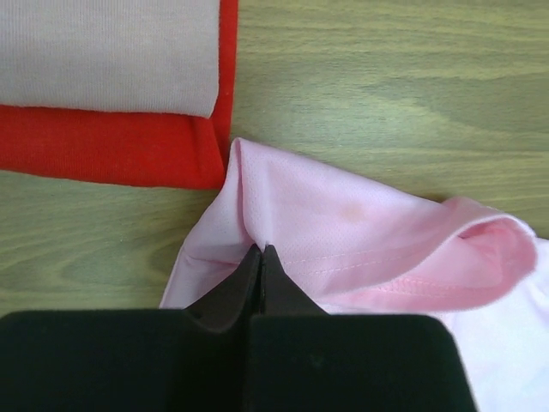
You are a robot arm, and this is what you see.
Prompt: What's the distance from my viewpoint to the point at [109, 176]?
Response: about 5 in

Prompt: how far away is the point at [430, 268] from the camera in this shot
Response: about 7 in

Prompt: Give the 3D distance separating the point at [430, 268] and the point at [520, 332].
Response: about 4 in

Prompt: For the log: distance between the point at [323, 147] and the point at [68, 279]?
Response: about 5 in

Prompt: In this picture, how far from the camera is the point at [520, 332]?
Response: about 9 in

